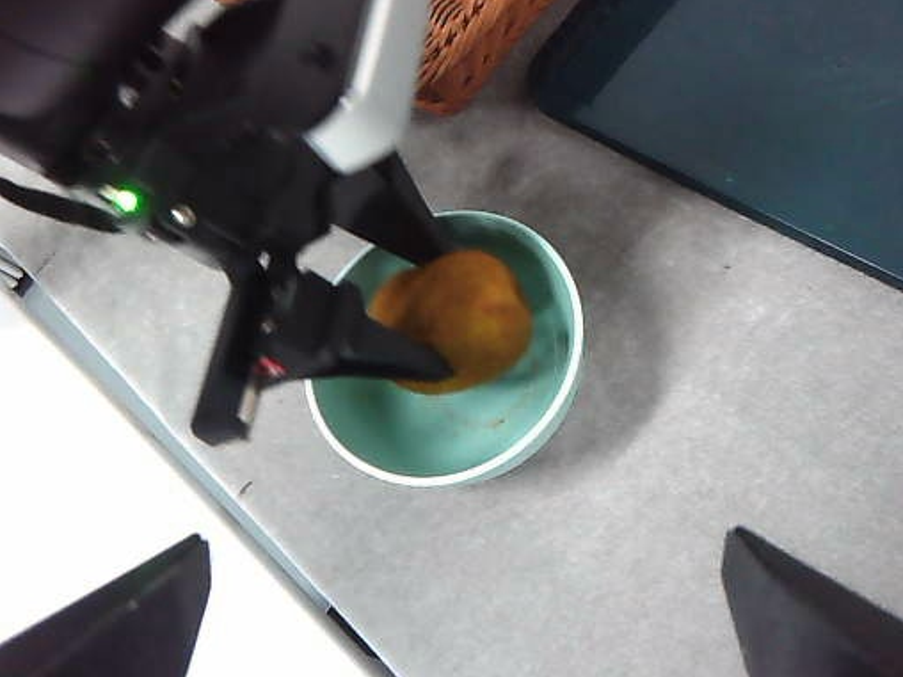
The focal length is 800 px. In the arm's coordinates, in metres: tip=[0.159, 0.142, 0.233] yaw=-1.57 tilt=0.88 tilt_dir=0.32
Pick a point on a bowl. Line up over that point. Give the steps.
Bowl: pixel (546, 416)
Going straight down, the gripper lands at: (667, 673)
Gap right in the picture: about -0.026 m
Gap up in the picture: about 0.082 m
Picture right, in the arm's axes = (cos(yaw), sin(yaw)) = (cos(-1.57), sin(-1.57)) = (0.001, -1.000)
Picture up, in the arm's axes = (-sin(yaw), cos(yaw)) = (1.000, 0.001)
Move = gap right * picture right + gap up * picture up = -0.026 * (0.001, -1.000) + 0.082 * (1.000, 0.001) = (0.082, 0.026) m
Goal = tip + move = (0.159, 0.142) + (0.082, 0.026) = (0.241, 0.168) m
Distance to move = sqrt(0.082^2 + 0.026^2) = 0.086 m
Lined up already (within 0.02 m)? 0.086 >= 0.02, so no
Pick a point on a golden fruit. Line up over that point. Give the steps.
Golden fruit: pixel (463, 322)
Going straight down, the gripper lands at: (667, 673)
Gap right in the picture: about -0.053 m
Gap up in the picture: about 0.118 m
Picture right, in the arm's axes = (cos(yaw), sin(yaw)) = (cos(-1.57), sin(-1.57)) = (0.001, -1.000)
Picture up, in the arm's axes = (-sin(yaw), cos(yaw)) = (1.000, 0.001)
Move = gap right * picture right + gap up * picture up = -0.053 * (0.001, -1.000) + 0.118 * (1.000, 0.001) = (0.118, 0.053) m
Goal = tip + move = (0.159, 0.142) + (0.118, 0.053) = (0.277, 0.195) m
Distance to move = sqrt(0.118^2 + 0.053^2) = 0.129 m
Lined up already (within 0.02 m)? 0.129 >= 0.02, so no
